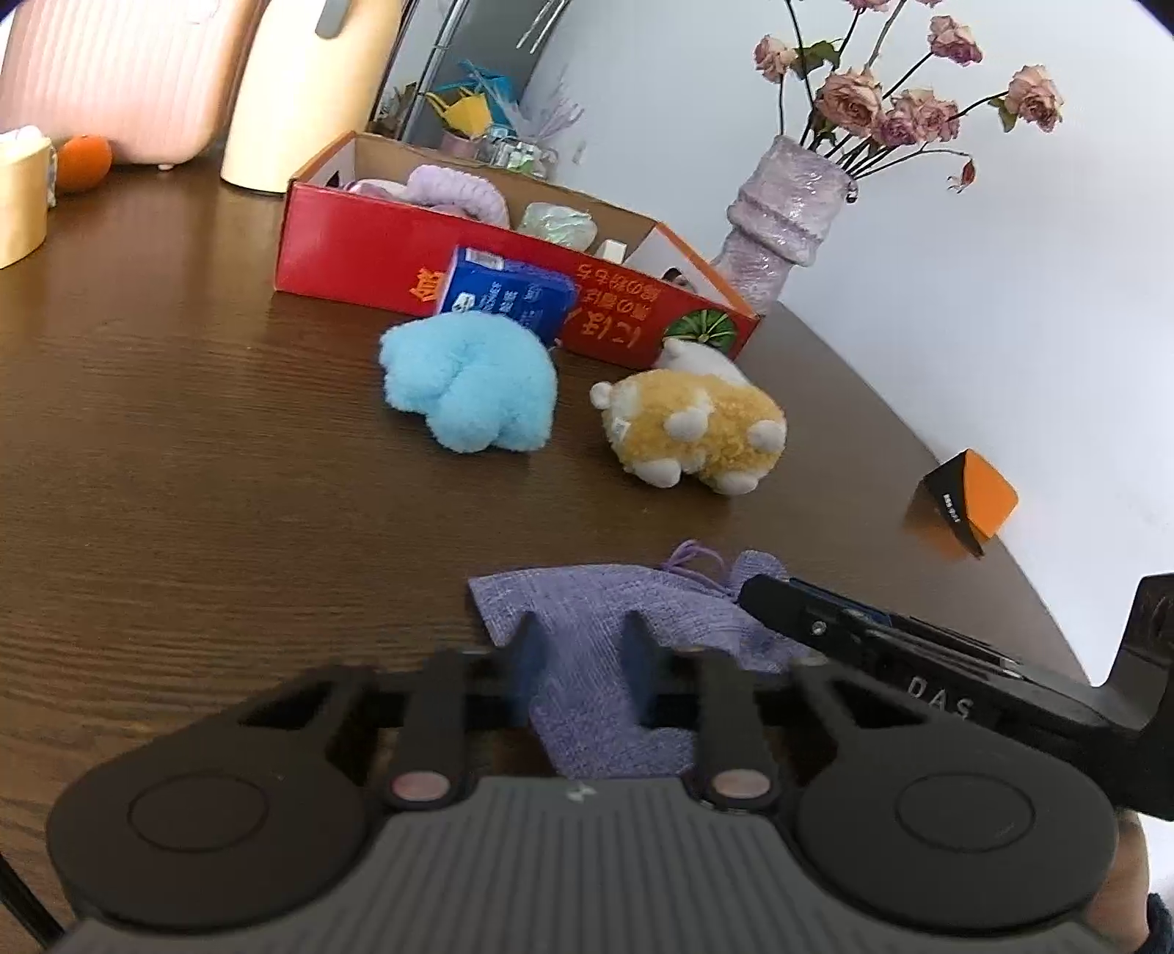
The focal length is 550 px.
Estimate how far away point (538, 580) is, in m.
0.19
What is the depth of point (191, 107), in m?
0.31
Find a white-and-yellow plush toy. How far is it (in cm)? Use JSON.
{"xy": [670, 422], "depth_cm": 25.2}
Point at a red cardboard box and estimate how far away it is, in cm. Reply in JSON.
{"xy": [360, 249], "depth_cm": 26.6}
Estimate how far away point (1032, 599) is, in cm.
44.6
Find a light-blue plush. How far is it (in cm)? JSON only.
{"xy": [483, 379], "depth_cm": 23.3}
